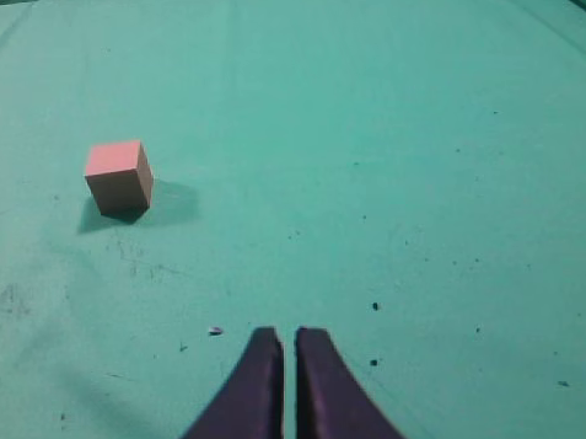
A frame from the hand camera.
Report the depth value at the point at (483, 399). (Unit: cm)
About 24.4 centimeters.
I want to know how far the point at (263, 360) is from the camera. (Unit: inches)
It's about 3.9 inches away.
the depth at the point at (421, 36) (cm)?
47.8 centimeters from the camera.
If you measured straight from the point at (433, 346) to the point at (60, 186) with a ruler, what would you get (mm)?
Around 257 millimeters, point to point.
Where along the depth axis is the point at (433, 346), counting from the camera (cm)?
The point at (433, 346) sits about 26.6 centimeters away.
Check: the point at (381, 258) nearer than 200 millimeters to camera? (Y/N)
N
